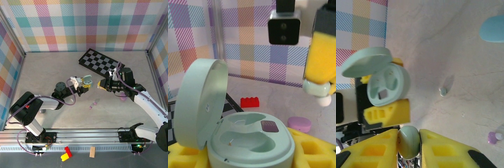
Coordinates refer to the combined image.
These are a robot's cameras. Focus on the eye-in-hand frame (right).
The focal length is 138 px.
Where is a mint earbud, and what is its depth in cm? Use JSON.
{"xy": [409, 142], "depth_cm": 8.2}
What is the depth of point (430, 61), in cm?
40.3
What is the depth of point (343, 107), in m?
0.185
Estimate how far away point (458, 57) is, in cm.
31.8
